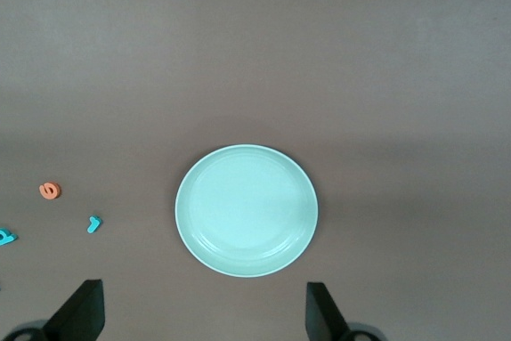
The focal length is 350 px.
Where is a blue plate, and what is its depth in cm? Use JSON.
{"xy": [247, 202], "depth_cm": 49.8}
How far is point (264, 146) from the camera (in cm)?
48.0
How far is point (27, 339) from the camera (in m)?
0.104
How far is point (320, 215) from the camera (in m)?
0.500
